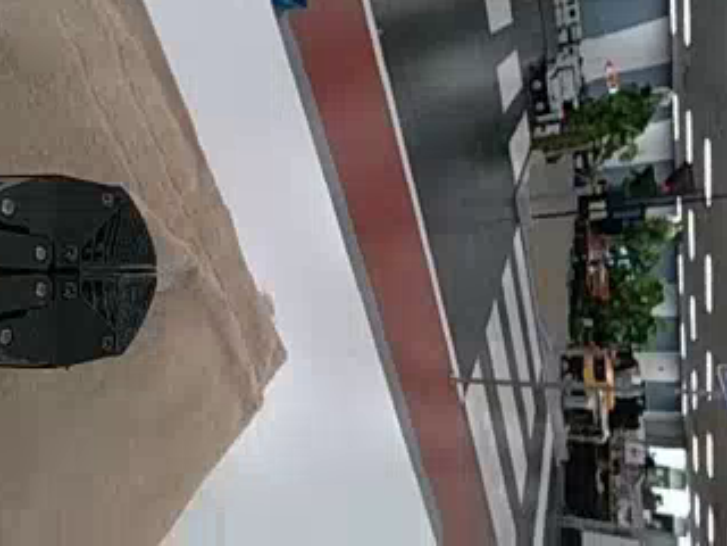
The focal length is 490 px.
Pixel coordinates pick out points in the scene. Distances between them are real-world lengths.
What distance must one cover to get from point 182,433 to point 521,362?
19.511ft

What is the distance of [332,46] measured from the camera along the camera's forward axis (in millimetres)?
2336

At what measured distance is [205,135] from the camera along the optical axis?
394mm

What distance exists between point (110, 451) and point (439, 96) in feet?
12.84

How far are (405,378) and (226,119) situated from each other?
8.251ft

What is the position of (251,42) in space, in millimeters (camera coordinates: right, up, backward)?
(-106, 216, -451)

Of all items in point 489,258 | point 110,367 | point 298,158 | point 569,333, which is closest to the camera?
point 110,367

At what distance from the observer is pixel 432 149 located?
3.60m

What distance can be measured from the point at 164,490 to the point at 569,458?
898.1 cm

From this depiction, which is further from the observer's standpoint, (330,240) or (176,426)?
(330,240)

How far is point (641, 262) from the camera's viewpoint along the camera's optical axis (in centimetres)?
1166.0

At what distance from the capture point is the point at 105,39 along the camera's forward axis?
0.31 metres

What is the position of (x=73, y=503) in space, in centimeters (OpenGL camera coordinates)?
(-16.4, -13.1, -26.4)

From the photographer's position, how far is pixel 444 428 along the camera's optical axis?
131.79 inches

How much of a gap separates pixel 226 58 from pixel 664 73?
1404.7cm

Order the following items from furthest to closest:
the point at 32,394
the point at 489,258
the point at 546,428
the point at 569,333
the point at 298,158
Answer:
the point at 569,333 → the point at 546,428 → the point at 489,258 → the point at 298,158 → the point at 32,394

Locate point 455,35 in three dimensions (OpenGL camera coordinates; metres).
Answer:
(0.809, 2.119, -4.442)

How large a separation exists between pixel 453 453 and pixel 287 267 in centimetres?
331.0

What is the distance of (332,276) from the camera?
564 millimetres

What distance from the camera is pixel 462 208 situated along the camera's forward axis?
13.670 ft

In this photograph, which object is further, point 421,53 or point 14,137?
point 421,53

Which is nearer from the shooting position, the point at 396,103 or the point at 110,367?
the point at 110,367

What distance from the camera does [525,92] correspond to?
8.03 meters
